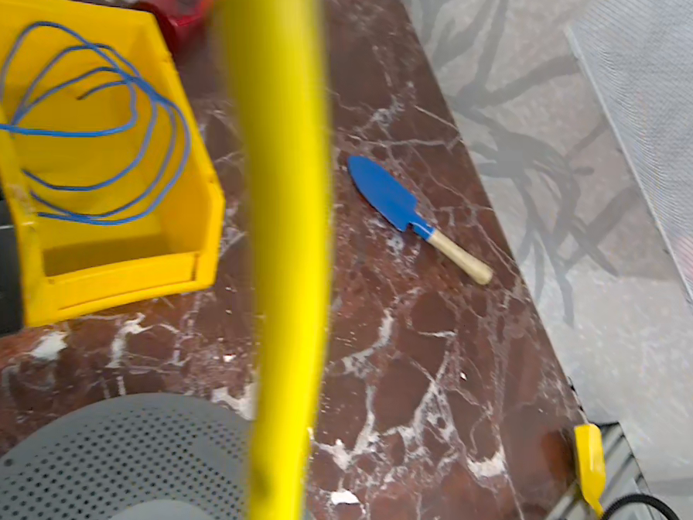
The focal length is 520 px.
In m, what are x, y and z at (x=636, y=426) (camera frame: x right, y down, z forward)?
(0.423, 0.228, 0.708)

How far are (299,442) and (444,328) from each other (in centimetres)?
53.1

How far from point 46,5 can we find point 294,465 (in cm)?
37.9

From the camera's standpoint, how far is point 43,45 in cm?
37.2

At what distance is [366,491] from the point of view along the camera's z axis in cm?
44.5

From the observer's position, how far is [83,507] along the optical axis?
27.2cm

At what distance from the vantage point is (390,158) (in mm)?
629

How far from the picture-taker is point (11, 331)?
318 mm

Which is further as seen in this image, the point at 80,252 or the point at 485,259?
the point at 485,259

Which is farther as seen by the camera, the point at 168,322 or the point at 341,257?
the point at 341,257

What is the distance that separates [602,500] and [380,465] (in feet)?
1.19

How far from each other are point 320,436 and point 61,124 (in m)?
0.30

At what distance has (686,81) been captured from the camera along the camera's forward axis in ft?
1.86

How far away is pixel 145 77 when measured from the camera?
0.40 meters

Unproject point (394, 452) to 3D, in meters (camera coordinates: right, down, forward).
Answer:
(0.047, 0.170, 0.477)

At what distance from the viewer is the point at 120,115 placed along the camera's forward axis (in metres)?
0.43

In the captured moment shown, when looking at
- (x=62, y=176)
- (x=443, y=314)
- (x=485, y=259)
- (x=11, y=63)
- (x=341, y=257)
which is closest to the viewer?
(x=11, y=63)
